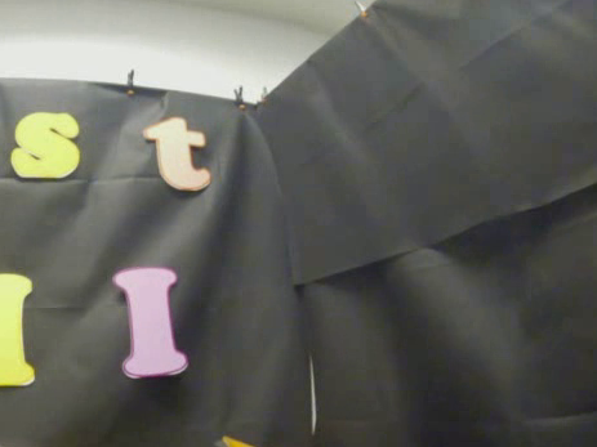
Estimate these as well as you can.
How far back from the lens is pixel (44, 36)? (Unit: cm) Around 146.8 centimetres.
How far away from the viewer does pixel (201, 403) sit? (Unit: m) Roughly 0.928 metres from the viewpoint.
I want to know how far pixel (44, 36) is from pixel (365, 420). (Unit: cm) Just about 204.6 centimetres.
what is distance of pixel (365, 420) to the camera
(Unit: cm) 92.6 centimetres, roughly.
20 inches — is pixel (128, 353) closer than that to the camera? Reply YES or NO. NO
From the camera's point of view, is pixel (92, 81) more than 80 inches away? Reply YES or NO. NO
